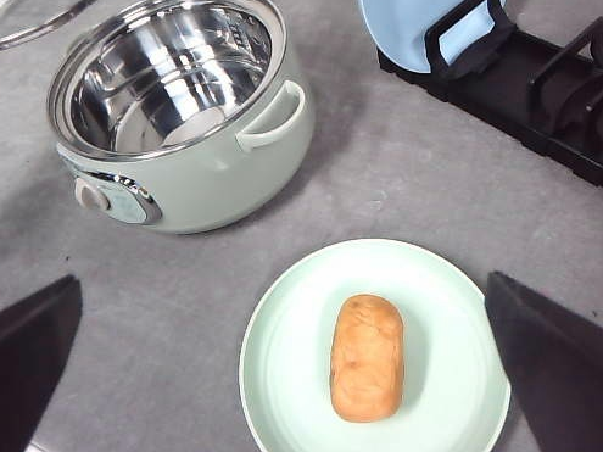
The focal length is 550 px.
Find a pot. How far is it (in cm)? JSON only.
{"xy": [182, 100], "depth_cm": 62.0}
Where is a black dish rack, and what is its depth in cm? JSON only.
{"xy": [539, 109], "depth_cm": 50.1}
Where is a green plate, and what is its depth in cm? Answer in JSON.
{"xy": [456, 389], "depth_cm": 40.1}
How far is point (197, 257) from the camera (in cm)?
53.5
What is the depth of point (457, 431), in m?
0.383
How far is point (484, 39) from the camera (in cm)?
58.8
